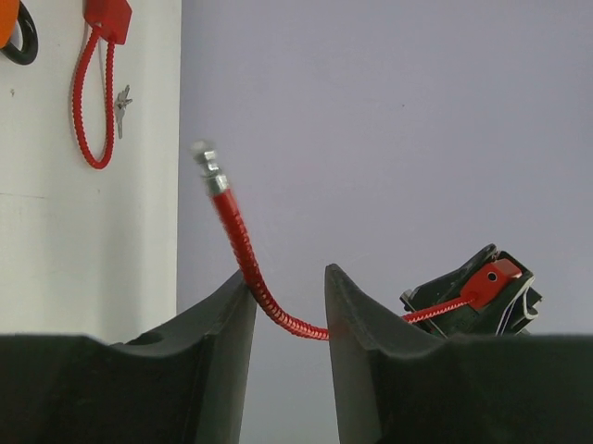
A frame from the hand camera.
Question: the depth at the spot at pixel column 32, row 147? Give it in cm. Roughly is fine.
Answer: About 21 cm.

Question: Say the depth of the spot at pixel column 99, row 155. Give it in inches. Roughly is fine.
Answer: 11 in, roughly.

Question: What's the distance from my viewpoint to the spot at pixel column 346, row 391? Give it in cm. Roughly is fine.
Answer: Somewhere near 9 cm.

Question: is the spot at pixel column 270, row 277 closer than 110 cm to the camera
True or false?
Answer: true

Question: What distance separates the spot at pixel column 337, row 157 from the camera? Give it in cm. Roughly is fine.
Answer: Roughly 64 cm from the viewpoint.

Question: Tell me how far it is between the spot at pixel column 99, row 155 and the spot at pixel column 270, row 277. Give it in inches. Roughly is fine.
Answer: About 15 in apart.

